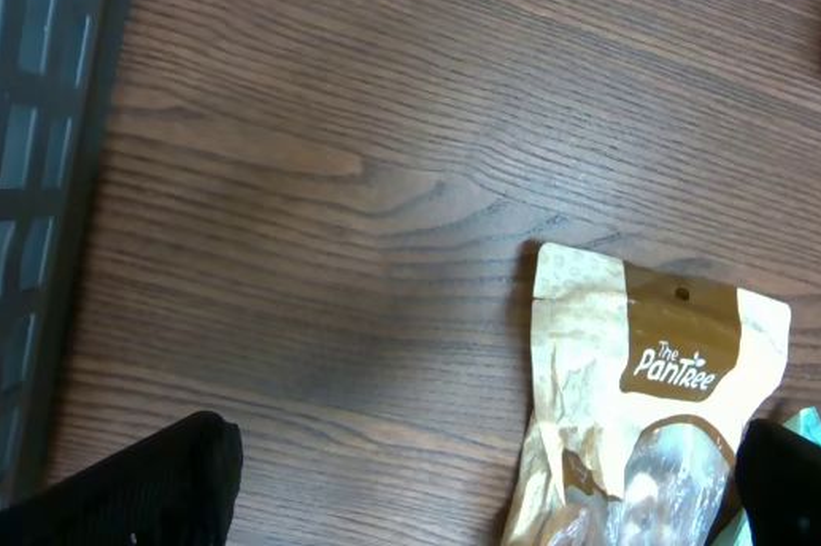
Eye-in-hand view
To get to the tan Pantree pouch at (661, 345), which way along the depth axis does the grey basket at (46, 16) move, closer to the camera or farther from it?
farther
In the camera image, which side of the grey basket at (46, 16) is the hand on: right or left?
right
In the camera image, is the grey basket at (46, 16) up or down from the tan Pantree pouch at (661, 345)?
up
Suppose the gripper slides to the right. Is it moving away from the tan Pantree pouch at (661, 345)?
no
